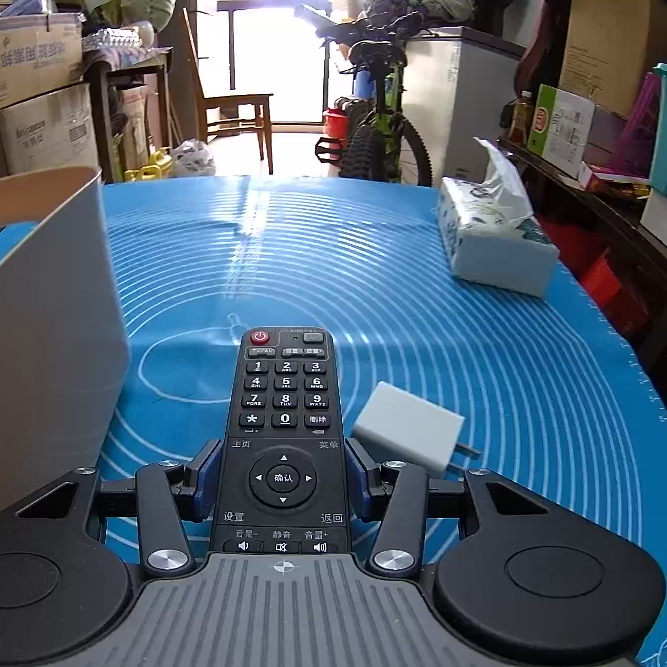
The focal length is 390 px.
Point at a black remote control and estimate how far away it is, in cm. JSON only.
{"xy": [283, 492], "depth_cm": 10.4}
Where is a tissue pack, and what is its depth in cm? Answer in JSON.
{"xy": [489, 249], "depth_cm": 25.9}
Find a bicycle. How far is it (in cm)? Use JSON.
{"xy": [372, 151], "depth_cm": 54.7}
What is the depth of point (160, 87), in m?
1.36
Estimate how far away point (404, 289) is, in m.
0.27
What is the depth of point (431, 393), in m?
0.20
